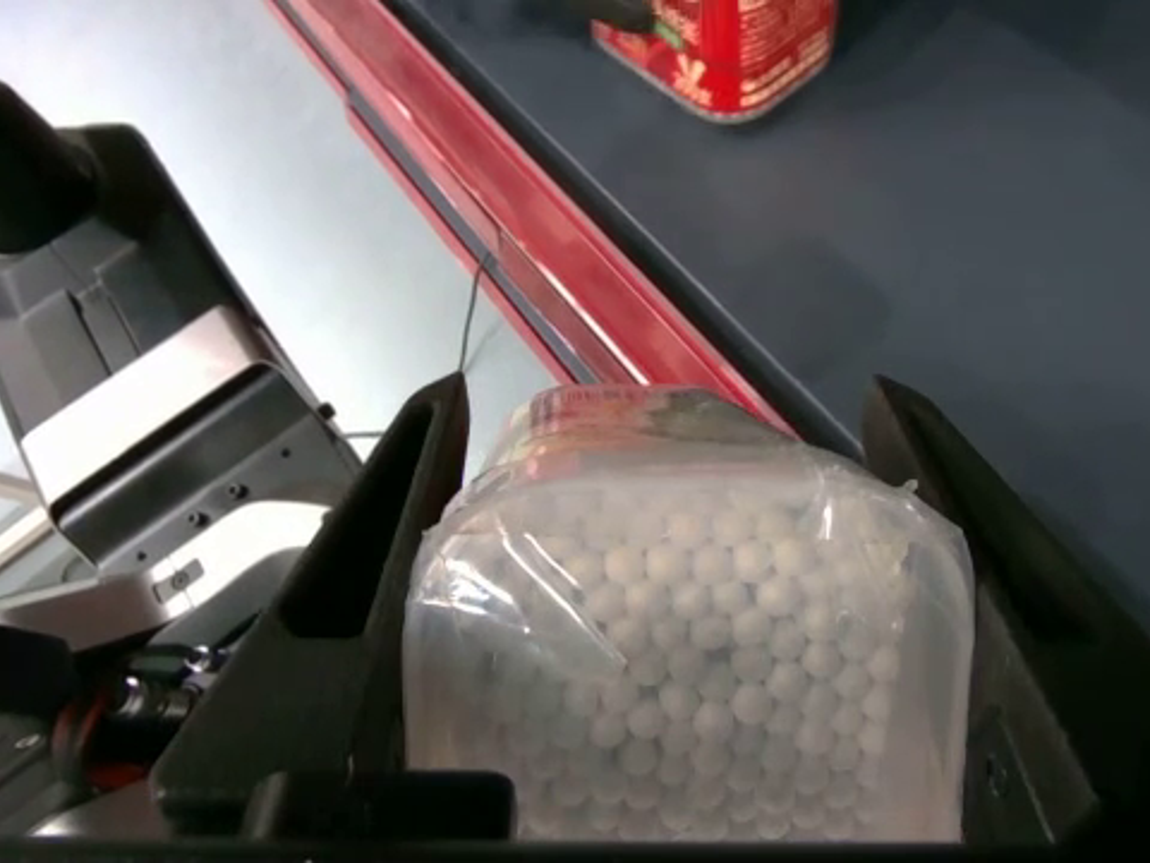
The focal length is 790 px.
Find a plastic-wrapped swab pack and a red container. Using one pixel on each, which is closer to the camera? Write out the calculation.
Plastic-wrapped swab pack: at (691, 598), depth ≈ 8.8 cm
Red container: at (755, 46), depth ≈ 22.9 cm
Depths: 8.8 < 22.9
Answer: plastic-wrapped swab pack
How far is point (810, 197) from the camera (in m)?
0.25
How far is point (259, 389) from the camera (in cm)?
44.9
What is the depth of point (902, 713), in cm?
8.9
